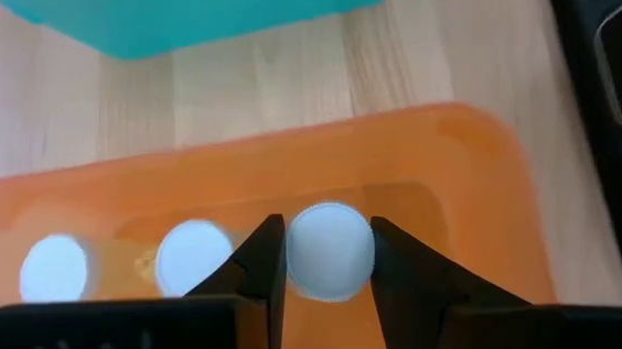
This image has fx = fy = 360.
Prompt: What's the spatial distance between pixel (77, 6) and the bottle at (328, 250) in cm? Digits only.
Response: 14.9

Prompt: What's farther from the viewpoint: the bottle at (328, 250) or pixel (431, 127)?
Response: pixel (431, 127)

Prompt: Give the depth of pixel (567, 127) relative to the camera. In cm, please. Digits only.
Response: 15.9

Prompt: Find the depth of pixel (138, 173). In cm, please. Digits only.
Response: 19.0

Prompt: distance camera pixel (409, 76)
In cm, please. Digits only.
Response: 17.6

Prompt: does the camera sit more than 30 centimetres from pixel (317, 141)
Response: No

Prompt: Seen from the camera, which is farther off, pixel (77, 6) or pixel (140, 99)?
Response: pixel (140, 99)

